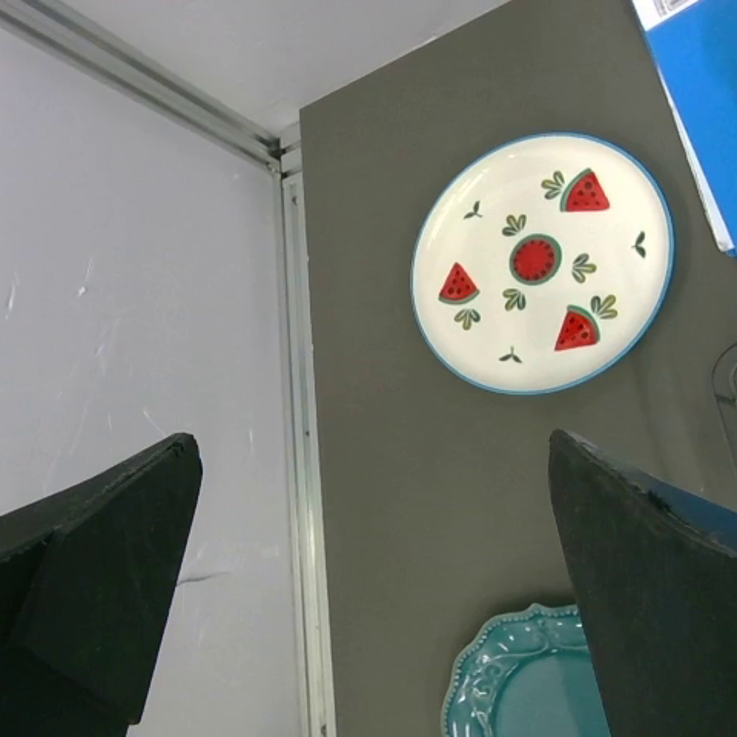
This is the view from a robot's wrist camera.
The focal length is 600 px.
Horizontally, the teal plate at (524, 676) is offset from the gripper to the right.
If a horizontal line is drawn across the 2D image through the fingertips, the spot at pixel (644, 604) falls below it.
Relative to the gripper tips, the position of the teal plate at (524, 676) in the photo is lower.
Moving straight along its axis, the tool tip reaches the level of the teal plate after 2.9 centimetres.
